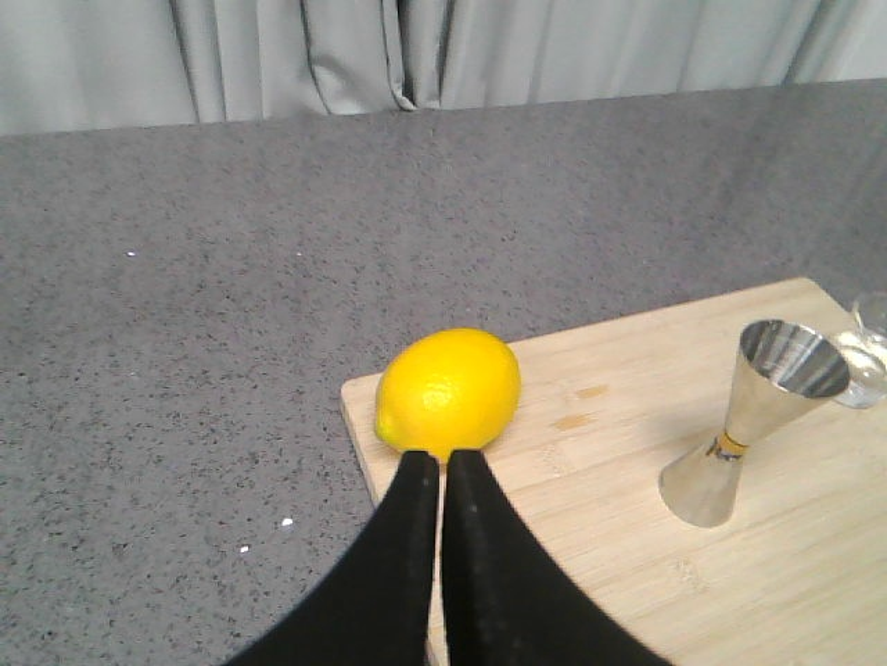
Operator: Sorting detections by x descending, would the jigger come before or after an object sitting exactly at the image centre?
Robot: Before.
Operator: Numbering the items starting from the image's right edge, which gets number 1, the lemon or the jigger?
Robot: The jigger.
